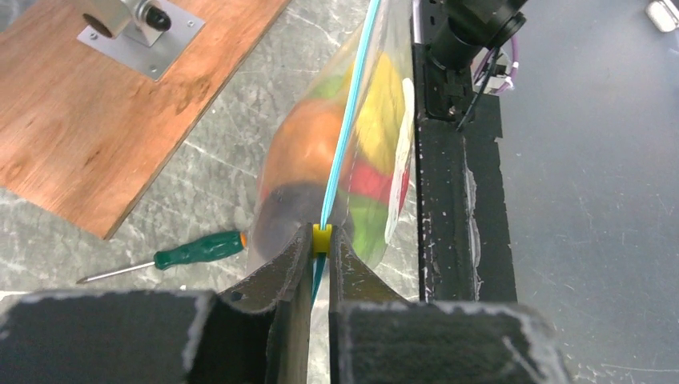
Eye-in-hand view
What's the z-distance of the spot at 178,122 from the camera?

Looks like 38.1 centimeters.

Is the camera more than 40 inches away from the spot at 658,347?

No

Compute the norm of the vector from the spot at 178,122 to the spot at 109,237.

13.9 centimeters or so.

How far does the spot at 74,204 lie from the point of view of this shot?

33.7 centimeters.

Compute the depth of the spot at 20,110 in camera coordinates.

Maybe 35.1 centimeters.

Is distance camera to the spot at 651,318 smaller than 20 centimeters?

No

